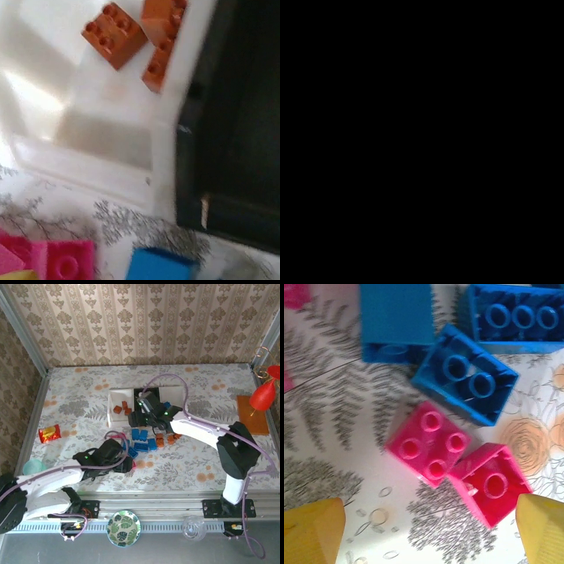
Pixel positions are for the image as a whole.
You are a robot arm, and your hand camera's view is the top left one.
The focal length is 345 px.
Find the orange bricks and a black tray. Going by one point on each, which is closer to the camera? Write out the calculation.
Orange bricks: at (114, 32), depth ≈ 22.8 cm
Black tray: at (200, 166), depth ≈ 15.6 cm
Compare the depths: 15.6 < 22.8
Closer: black tray
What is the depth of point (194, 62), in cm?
14.4
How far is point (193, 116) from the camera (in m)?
0.139
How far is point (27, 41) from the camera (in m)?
0.204
